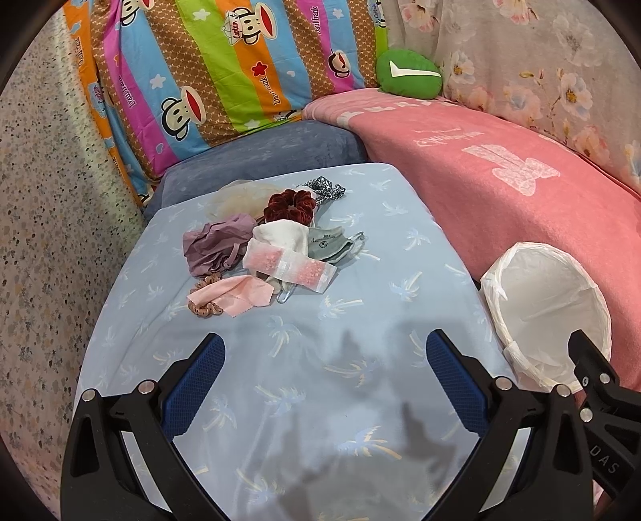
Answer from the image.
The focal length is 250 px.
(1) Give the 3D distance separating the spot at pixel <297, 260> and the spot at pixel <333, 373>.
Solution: About 14.4 centimetres.
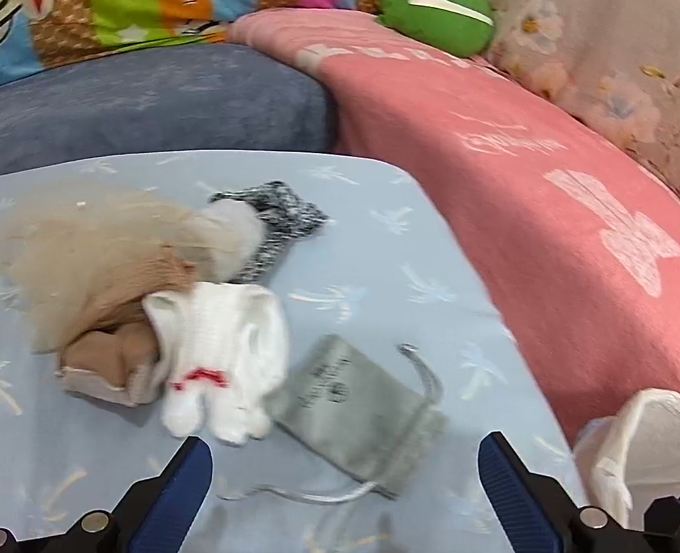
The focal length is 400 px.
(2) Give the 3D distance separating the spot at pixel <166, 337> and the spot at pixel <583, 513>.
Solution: About 20.1 centimetres.
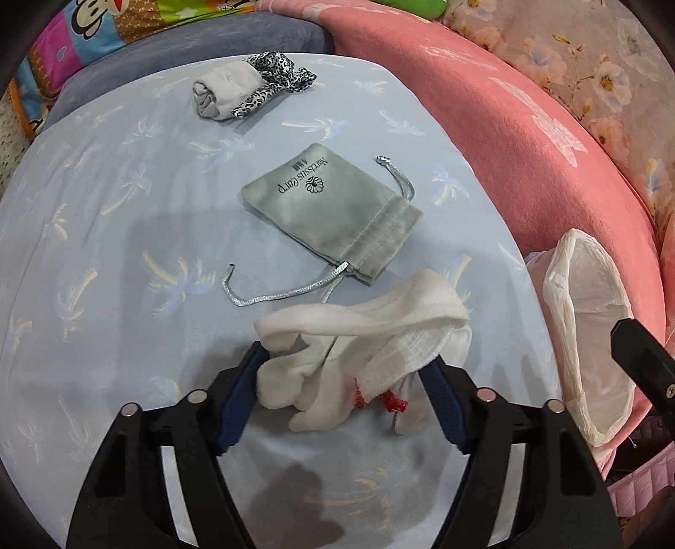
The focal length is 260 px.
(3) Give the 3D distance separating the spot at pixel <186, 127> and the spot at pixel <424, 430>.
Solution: About 28.6 centimetres.
